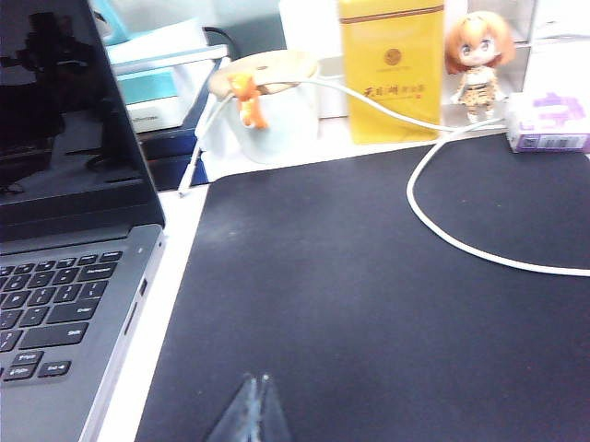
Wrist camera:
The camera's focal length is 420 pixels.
Q1. What translation, sideways and vertical only, points the jaws at the doll seen at column 474, row 60? (in cm) Leave out the unit. Use signs: + is right and up.
A1. +15.2, +0.9

Q2. How far across, left or right, is the yellow tin seen at column 393, row 69 from the jaws? (in cm) Leave out the unit. Positive means right.
A2. +8.3

Q3. Determine the vertical component, in the gripper camera image, of the yellow tin seen at column 393, row 69's offset from the gripper's pointing line. (in cm) Leave out the unit. Count up as positive.
A3. +0.2

Q4. Distance from the jaw tips to the yellow tin seen at column 393, row 69 along the approach axis? (in cm) Leave out the unit.
A4. 31.9

